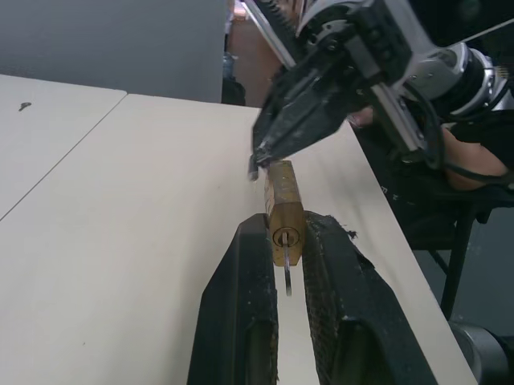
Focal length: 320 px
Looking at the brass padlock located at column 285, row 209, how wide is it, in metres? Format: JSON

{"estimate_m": 0.011}

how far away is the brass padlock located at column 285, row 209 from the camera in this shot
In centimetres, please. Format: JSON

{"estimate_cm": 9.4}

